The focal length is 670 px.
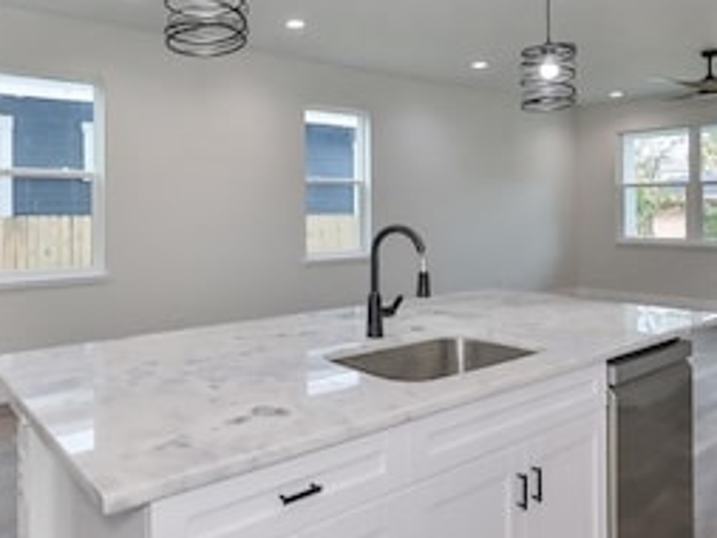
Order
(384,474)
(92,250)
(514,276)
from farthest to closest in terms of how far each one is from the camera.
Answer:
(514,276)
(92,250)
(384,474)

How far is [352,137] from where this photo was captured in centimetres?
654

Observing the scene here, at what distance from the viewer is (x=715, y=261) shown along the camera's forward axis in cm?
814

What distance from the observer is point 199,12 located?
1998 millimetres

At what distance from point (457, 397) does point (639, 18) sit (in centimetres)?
411

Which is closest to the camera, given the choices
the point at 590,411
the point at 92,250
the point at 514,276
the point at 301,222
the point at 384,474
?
the point at 384,474

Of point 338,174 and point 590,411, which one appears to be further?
point 338,174

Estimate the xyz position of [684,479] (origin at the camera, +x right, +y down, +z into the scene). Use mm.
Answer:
(1129, 712, 2712)

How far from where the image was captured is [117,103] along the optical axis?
459 cm

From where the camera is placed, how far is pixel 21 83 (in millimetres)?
4227

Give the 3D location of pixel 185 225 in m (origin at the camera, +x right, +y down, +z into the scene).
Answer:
(-1.39, -0.38, 5.11)

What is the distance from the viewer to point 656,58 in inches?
243

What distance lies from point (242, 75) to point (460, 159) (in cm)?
301

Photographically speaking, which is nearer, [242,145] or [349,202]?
[242,145]

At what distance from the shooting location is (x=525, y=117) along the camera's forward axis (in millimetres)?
8202

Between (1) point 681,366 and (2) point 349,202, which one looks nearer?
(1) point 681,366

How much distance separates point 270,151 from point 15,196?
2151 millimetres

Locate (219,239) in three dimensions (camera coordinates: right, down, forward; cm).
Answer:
(-117, -28, 536)

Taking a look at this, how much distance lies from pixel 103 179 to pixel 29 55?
999 mm

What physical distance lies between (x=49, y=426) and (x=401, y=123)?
5.80 meters

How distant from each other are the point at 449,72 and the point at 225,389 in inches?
222

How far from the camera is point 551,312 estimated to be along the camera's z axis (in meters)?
2.88

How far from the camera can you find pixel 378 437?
1.60m
